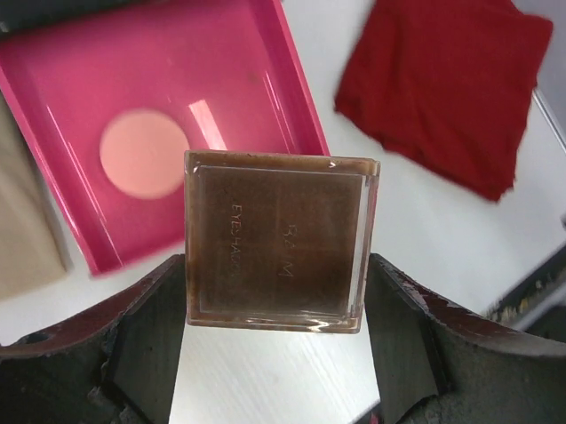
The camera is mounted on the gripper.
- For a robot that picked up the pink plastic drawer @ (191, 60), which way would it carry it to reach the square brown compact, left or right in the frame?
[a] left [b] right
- [b] right
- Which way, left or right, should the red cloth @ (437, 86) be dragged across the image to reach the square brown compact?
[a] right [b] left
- [b] left
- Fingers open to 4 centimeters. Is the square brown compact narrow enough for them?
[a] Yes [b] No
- [b] No
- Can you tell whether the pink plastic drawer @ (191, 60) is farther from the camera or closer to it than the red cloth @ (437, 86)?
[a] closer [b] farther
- [a] closer
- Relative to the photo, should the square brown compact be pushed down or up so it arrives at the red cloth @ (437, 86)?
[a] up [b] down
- [a] up
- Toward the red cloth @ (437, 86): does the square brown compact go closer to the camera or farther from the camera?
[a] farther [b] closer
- [a] farther
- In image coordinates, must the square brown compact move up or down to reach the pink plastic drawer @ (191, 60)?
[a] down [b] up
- [b] up
